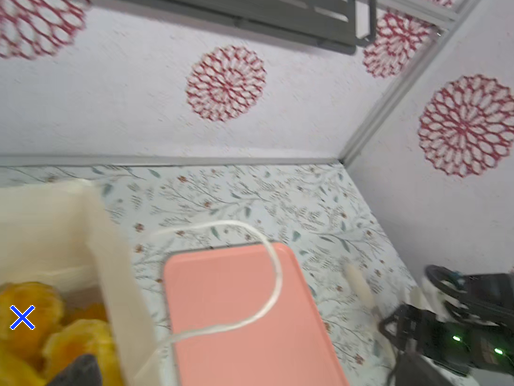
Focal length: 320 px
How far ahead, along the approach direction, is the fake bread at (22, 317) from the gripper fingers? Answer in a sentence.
Along the tool axis, the fake bread at (22, 317) sits beyond the tool tip by 17.0 cm.
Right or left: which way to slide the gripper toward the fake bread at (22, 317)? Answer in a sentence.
From the hand's current position, the fake bread at (22, 317) is to the left.
